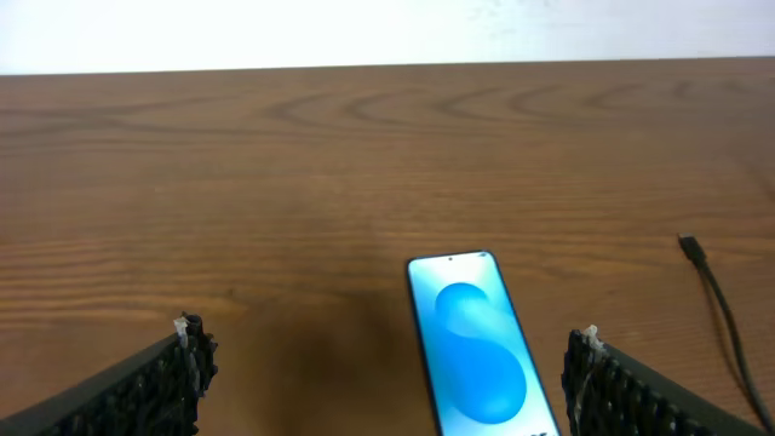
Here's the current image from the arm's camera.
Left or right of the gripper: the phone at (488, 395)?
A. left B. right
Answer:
B. right
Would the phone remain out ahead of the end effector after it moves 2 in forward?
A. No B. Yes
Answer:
B. Yes
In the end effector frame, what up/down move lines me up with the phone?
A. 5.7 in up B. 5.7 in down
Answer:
B. 5.7 in down
